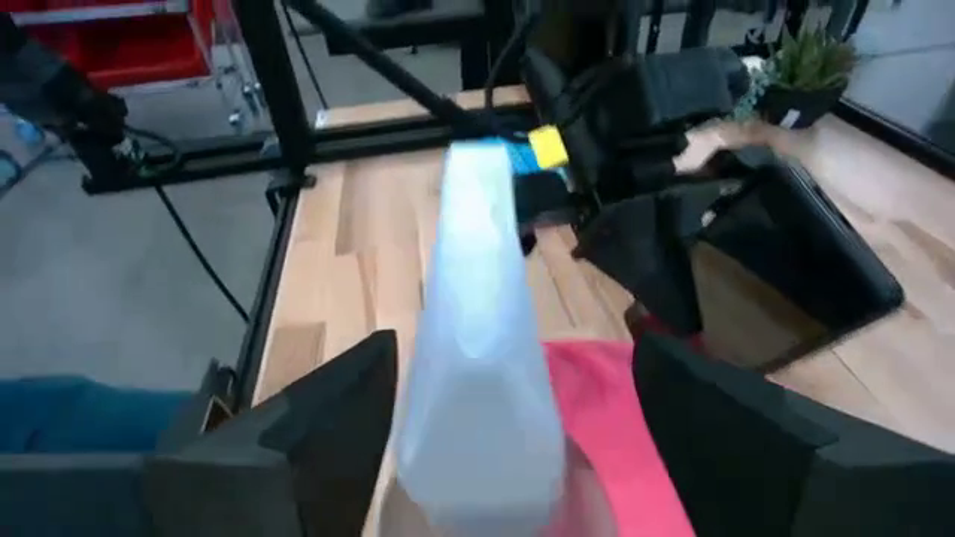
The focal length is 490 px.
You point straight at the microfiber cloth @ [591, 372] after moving 7.2cm to the right and 13.2cm down.
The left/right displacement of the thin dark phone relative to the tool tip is 11.9cm to the right.
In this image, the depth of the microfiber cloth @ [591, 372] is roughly 34.3cm.
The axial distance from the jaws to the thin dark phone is 8.4cm.
